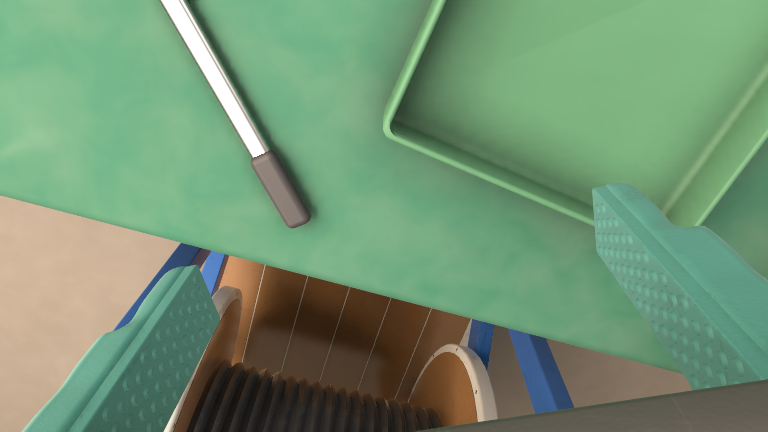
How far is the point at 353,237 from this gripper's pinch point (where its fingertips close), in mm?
216

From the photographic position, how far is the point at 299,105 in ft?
1.081

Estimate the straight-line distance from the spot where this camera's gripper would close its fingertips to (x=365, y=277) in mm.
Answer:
231

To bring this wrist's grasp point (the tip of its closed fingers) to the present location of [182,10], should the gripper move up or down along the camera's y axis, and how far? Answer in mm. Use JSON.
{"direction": "up", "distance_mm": 127}

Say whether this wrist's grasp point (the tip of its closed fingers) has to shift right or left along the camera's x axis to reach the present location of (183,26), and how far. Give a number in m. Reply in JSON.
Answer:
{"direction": "left", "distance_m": 0.116}

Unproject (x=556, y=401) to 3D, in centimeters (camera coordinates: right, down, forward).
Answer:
(20.5, 22.0, 63.6)

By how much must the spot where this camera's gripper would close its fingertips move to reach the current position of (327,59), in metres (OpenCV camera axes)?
(-0.036, -0.105, 0.166)

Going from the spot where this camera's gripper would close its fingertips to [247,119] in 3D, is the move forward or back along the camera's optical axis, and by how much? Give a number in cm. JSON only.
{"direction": "forward", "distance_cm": 17.4}

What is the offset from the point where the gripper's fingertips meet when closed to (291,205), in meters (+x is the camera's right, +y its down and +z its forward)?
(-0.062, -0.019, 0.194)

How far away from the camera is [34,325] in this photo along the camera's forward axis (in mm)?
1312

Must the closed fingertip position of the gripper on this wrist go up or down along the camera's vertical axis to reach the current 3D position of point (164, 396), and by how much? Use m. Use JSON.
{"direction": "down", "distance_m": 0.030}

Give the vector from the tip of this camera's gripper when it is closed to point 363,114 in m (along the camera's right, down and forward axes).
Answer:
(-0.015, -0.075, 0.179)

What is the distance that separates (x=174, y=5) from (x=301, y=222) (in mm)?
147

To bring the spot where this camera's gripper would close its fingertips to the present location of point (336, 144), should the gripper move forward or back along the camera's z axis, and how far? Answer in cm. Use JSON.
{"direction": "forward", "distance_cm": 18.7}

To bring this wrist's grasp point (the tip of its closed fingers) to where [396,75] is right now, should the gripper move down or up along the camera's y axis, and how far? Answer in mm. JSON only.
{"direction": "up", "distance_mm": 96}

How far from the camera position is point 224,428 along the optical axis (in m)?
0.738

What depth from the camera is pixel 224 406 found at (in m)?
0.759

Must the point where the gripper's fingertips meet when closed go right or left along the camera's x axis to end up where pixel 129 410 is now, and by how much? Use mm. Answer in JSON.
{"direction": "left", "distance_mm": 56}
